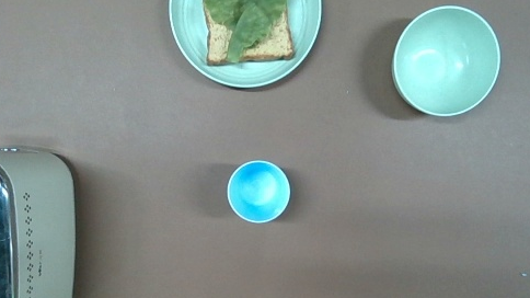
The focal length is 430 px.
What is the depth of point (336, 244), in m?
0.618
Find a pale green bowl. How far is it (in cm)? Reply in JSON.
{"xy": [447, 52], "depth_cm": 57.0}
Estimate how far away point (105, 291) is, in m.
0.627
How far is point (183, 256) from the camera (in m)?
0.621
